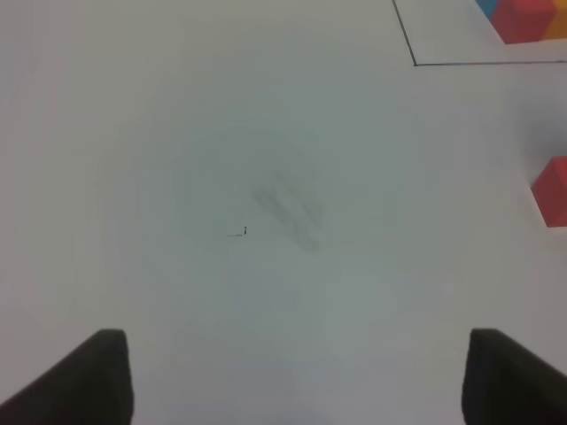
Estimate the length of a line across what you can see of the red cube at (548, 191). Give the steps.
Real size ~ 5.0 cm
Endpoints: (548, 162), (548, 227)
Apparent size = 227 - 162 = 65 px
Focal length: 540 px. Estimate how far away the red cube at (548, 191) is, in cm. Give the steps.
Distance from the camera = focal length * real size / apparent size = 540 * 5.0 / 65 = 41.5 cm
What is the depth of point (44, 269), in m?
0.376
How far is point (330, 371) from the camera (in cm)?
34.3
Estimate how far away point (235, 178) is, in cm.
42.8
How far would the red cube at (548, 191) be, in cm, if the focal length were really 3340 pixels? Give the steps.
Distance from the camera = focal length * real size / apparent size = 3340 * 5.0 / 65 = 256.9 cm
